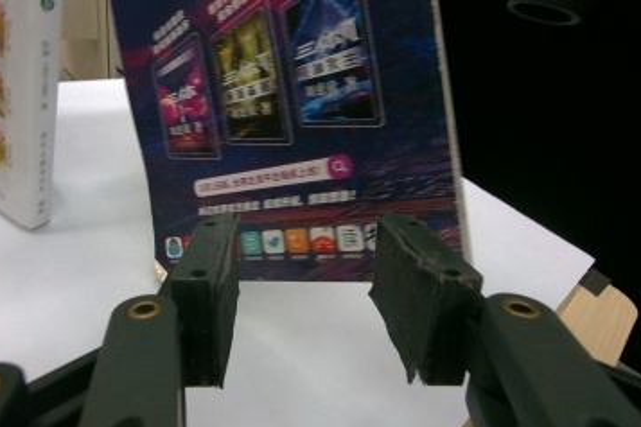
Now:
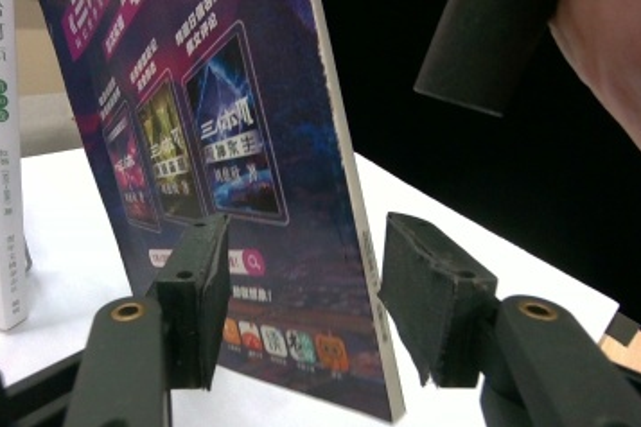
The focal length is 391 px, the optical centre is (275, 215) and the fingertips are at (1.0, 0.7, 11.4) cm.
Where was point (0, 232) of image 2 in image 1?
[34, 128]
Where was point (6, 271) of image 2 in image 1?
[36, 169]
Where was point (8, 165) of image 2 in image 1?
[48, 58]
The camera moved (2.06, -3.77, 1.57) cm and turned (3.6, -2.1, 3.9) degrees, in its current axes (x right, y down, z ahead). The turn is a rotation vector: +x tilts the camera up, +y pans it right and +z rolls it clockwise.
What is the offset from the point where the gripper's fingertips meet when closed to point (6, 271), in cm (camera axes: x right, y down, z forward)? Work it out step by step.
In image 1: (36, 169)
Lens distortion: small
With the camera's turn undone = (36, 169) rotated by (-3.6, 2.1, -3.9) degrees = (55, 210)
Parallax in y = 210 - 271 = -61 px
Pixels from centre = 210 - 215 = -5 px
Depth = (focal length * move down - pixels from centre * move ahead) / parallax = (391 * (-3.77) - (-5) * 1.57) / (-61) = (-1474.07 - (-7.85)) / (-61) = -1466.22 / (-61) = 24.0 cm
Right of the camera ≈ -16.7 cm
Down from the camera ≈ 3.5 cm
From the fingertips = (right, down, depth) - fingertips = (-16.7, 3.5, 24.0) - (1.0, 0.7, 11.4) = (-17.7, 2.8, 12.6) cm
Between the fingers? no
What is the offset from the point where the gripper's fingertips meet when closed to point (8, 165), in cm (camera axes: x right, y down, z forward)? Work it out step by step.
In image 1: (48, 58)
Lens distortion: small
With the camera's turn undone = (48, 58) rotated by (-3.6, 2.1, -3.9) degrees = (62, 103)
Parallax in y = 103 - 165 = -62 px
Pixels from centre = 103 - 215 = -112 px
Depth = (focal length * move down - pixels from centre * move ahead) / parallax = (391 * (-3.77) - (-112) * 1.57) / (-62) = (-1474.07 - (-175.84)) / (-62) = -1298.23 / (-62) = 20.9 cm
Right of the camera ≈ -14.5 cm
Down from the camera ≈ -2.7 cm
From the fingertips = (right, down, depth) - fingertips = (-14.5, -2.7, 20.9) - (1.0, 0.7, 11.4) = (-15.5, -3.4, 9.5) cm
Between the fingers? no
